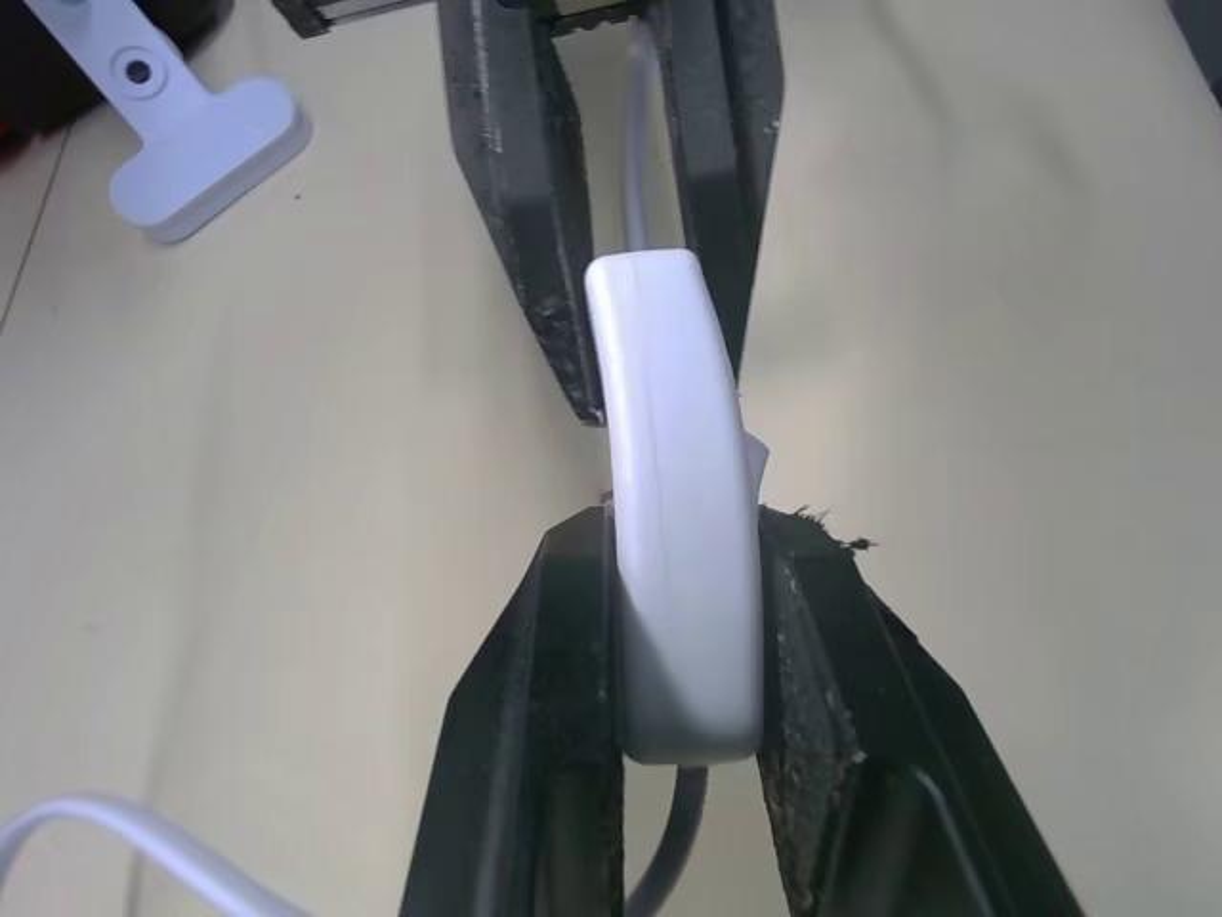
> How long is the switch, in m? Round it. Reply in plain English.
Somewhere around 0.05 m.
> Guess how far the switch is from the lens. Report lengths in m. Round it. Reply in plain English.
Maybe 0.07 m.
